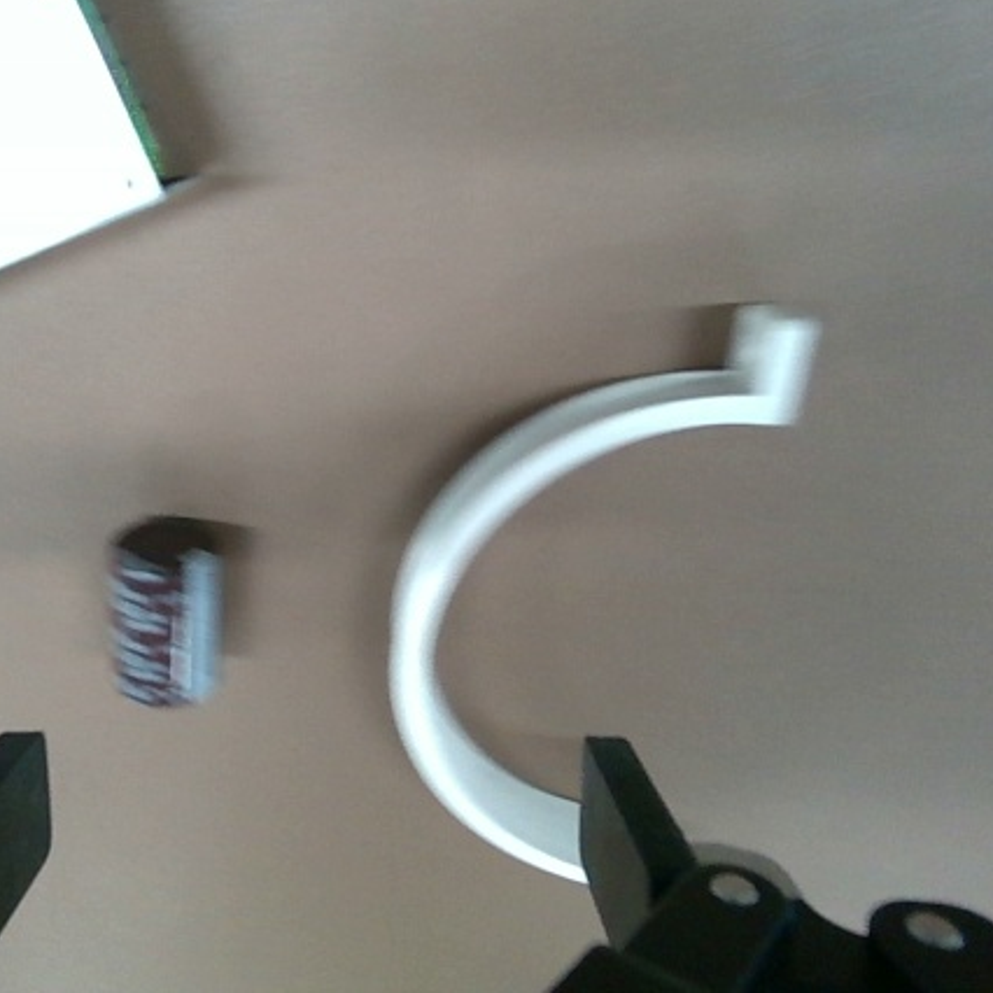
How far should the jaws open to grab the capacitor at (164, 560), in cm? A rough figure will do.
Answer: That'd be about 3 cm.
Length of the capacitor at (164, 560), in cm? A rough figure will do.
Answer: It comes to about 5 cm.
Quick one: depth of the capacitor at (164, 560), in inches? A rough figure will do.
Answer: The depth is 9 in.
